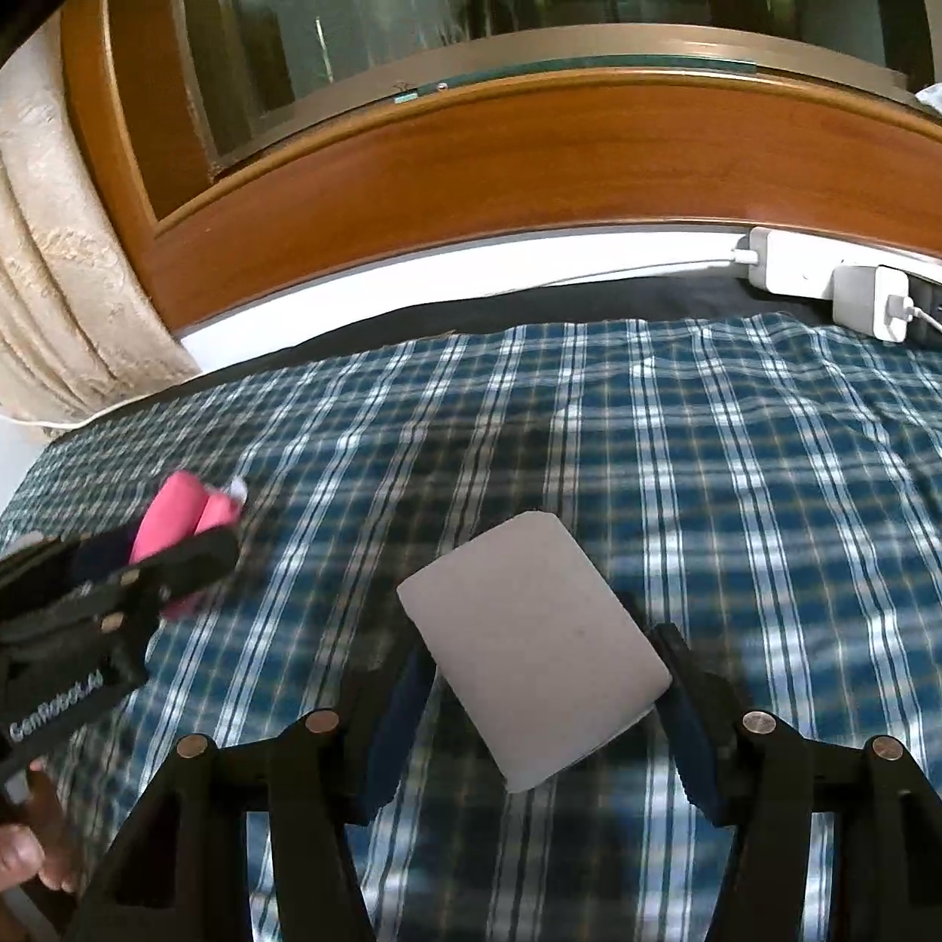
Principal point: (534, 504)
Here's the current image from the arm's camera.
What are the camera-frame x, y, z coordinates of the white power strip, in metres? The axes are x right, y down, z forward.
(0.165, -0.156, 0.236)
